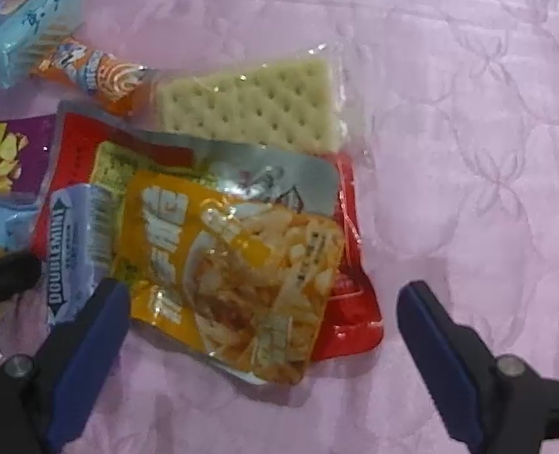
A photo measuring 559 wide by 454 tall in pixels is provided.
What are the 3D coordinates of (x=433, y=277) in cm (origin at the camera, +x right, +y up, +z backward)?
(6.0, -2.1, -14.8)

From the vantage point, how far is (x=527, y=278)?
14.2cm

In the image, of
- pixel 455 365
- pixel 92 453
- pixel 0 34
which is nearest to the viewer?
pixel 455 365

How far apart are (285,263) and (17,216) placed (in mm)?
119

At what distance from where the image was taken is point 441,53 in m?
0.18

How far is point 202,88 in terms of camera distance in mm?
159

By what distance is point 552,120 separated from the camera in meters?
0.16

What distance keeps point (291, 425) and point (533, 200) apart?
0.447 feet

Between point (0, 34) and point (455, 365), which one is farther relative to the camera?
point (0, 34)

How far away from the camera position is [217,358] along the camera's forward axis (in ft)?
0.46

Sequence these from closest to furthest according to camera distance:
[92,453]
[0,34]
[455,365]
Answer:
[455,365] → [92,453] → [0,34]

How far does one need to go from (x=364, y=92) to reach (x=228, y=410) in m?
0.15

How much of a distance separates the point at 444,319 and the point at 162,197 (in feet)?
0.36

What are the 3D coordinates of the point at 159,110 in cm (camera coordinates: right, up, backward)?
(-5.3, 5.0, -16.5)

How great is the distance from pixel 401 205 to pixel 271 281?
6.3cm

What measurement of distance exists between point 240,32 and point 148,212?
111mm

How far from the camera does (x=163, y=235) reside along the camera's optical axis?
149mm

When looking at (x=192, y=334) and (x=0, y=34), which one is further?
(x=0, y=34)

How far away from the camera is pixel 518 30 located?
0.18 m

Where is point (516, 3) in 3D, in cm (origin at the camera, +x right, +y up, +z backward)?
(14.8, 13.0, -18.4)

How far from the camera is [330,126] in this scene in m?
0.15

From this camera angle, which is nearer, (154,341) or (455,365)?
(455,365)

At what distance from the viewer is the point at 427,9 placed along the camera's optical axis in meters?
0.19
